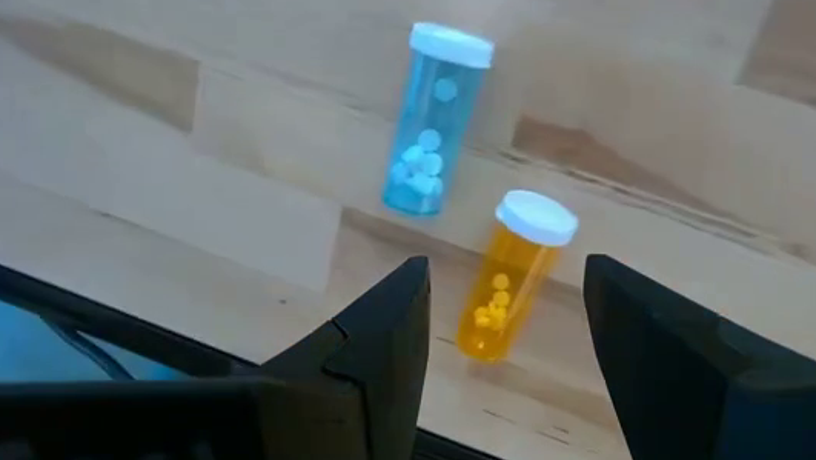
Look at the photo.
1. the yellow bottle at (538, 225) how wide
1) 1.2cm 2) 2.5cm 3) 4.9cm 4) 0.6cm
2)
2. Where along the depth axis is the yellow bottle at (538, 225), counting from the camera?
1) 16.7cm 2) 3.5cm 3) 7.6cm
1)
